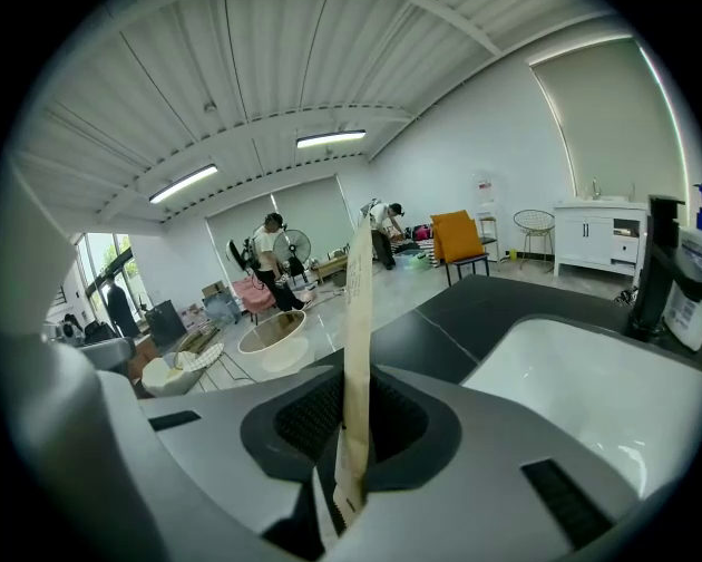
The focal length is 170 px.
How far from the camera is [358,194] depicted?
4.319m

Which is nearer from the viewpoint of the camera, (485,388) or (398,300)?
(485,388)

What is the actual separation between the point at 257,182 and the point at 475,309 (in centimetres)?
465.8

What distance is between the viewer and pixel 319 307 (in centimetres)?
273.9

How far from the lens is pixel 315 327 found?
2113 millimetres

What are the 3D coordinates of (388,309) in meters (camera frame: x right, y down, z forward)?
(0.448, 0.342, 1.974)

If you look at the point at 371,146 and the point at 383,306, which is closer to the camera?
the point at 383,306

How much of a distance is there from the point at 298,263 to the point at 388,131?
3647 millimetres

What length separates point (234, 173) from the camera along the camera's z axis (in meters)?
2.702

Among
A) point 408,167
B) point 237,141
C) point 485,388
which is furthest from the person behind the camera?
point 408,167

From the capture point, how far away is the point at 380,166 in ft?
12.754

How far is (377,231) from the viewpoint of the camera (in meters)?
3.178

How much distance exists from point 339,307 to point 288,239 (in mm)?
2118

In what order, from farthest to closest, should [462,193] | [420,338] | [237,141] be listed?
1. [462,193]
2. [237,141]
3. [420,338]

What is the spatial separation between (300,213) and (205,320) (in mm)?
3366

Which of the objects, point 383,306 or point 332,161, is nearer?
point 383,306

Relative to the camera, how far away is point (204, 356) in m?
1.111

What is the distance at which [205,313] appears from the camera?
3.002 metres

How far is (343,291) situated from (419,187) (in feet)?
8.741

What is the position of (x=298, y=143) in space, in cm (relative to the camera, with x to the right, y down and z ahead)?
(-80.9, -208.9, 208.2)

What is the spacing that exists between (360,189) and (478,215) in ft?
10.440

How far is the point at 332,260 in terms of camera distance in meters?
4.162

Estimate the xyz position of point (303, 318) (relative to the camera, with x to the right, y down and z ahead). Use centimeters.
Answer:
(-40.4, 31.9, 139.1)
